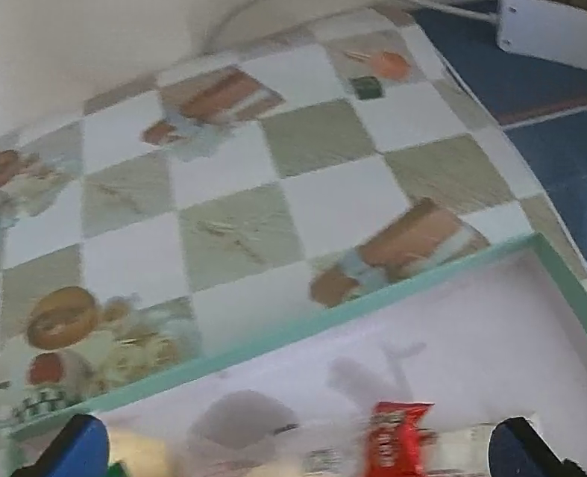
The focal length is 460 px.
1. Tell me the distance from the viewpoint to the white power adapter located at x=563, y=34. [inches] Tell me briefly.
Depth: 12 inches.
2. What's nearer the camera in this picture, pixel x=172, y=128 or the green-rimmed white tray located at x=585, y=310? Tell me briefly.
Looks like the green-rimmed white tray located at x=585, y=310.
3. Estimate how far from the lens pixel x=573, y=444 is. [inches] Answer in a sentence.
I'd estimate 7 inches.
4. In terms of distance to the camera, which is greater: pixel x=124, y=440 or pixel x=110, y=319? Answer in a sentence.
The farther one is pixel x=110, y=319.
